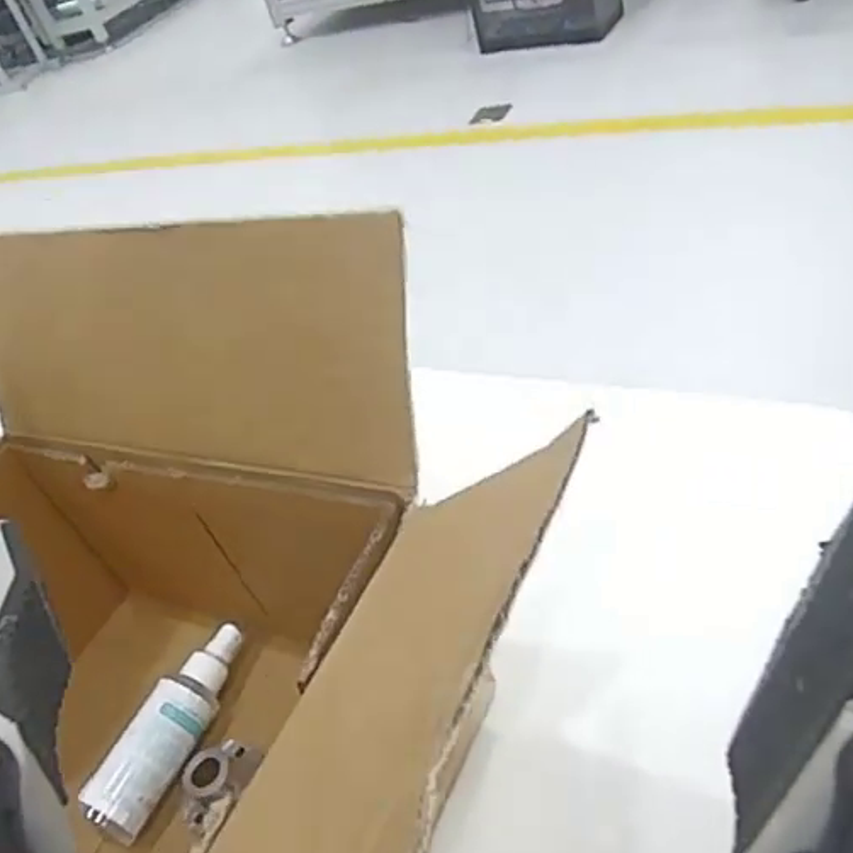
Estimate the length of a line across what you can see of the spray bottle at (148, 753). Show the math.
Physical span ≈ 13.6 cm
Endpoints: (98, 826), (238, 627)
Span in pixels = sqrt((238 - 98)^2 + (826 - 627)^2) = 243 px
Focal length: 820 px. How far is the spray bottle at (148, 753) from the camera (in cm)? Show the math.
Depth = focal length * physical span / span in pixels = 820 * 13.6 / 243 = 45.9 cm
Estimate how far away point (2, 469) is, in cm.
50.6
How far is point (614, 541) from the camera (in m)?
0.512
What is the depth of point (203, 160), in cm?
291.9
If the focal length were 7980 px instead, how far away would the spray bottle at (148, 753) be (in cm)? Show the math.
Depth = focal length * physical span / span in pixels = 7980 * 13.6 / 243 = 446.6 cm
